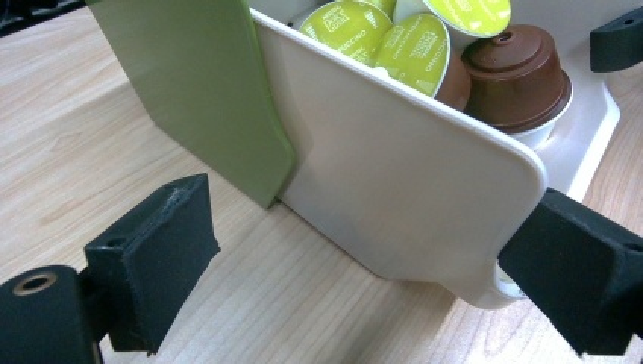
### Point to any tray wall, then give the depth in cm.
column 395, row 175, 9 centimetres

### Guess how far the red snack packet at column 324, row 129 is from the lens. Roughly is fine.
I don't see the red snack packet anywhere in the frame.

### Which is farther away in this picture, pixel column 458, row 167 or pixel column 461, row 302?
pixel column 461, row 302

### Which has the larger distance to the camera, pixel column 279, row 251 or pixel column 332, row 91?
pixel column 279, row 251

